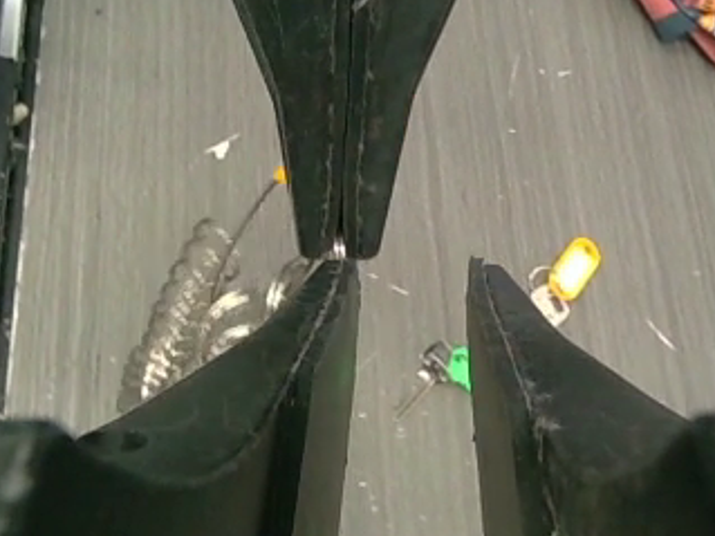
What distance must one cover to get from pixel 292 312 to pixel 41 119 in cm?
39.9

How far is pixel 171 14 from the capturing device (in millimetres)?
514

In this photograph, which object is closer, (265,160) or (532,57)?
(265,160)

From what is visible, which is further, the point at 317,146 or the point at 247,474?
the point at 317,146

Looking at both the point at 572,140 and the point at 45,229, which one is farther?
the point at 572,140

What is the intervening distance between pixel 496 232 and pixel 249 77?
6.85 inches

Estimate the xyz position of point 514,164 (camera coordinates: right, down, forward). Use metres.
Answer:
(0.100, -0.066, 0.551)

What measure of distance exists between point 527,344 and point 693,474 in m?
0.066

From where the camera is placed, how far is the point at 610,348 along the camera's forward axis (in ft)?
1.748

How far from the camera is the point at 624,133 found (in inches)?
23.05

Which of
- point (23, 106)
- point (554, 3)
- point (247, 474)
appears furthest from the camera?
point (554, 3)

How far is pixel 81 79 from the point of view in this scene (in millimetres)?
486

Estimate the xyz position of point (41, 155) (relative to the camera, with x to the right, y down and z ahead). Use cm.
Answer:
(-16.4, -5.9, 46.7)

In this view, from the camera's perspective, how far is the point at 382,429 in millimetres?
477

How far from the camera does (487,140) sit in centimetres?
55.1

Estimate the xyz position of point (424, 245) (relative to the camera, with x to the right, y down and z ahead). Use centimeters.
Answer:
(4.0, -1.4, 51.6)

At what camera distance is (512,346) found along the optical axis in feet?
0.334

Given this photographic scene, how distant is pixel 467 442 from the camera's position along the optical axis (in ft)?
1.601

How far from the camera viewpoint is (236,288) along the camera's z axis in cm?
47.7

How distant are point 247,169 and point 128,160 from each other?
64 mm

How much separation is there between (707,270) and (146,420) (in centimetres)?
54.9

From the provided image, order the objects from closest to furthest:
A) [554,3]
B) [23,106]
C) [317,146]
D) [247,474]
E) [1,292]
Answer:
1. [247,474]
2. [317,146]
3. [1,292]
4. [23,106]
5. [554,3]

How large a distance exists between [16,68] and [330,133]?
1.308 feet
